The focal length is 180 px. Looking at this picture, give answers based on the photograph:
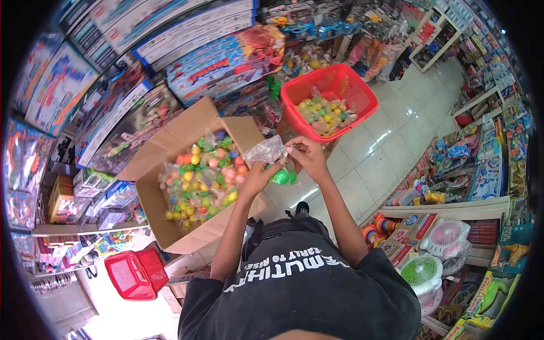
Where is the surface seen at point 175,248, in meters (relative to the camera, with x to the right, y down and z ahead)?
(-0.368, 0.292, 0.535)

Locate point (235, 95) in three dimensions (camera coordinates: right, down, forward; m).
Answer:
(-0.179, -0.361, 0.773)

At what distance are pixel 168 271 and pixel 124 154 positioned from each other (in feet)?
4.42

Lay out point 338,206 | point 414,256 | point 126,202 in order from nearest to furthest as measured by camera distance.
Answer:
point 338,206 → point 414,256 → point 126,202

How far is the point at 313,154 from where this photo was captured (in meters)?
0.40

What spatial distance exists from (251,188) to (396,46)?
1691 mm

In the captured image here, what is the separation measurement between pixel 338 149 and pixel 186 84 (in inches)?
53.38

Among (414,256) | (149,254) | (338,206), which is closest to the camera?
(338,206)

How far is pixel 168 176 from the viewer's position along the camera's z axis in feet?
2.09

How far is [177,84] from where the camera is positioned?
43.5 centimetres

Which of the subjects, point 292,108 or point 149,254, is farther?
point 149,254

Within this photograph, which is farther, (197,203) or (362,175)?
(362,175)

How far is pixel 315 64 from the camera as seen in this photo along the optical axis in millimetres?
854

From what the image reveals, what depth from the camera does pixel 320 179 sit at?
0.40 m

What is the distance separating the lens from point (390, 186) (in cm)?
145.9

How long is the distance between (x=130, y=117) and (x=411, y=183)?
7.001ft

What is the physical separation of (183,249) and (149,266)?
1.252 ft

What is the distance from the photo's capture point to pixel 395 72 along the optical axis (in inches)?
53.03

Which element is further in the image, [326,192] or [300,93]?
[300,93]

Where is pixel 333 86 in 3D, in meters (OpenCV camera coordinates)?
(0.320, -0.445, 0.805)

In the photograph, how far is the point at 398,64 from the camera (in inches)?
49.54

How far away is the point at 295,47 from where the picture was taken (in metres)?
1.02

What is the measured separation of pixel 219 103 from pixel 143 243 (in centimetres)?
161.5
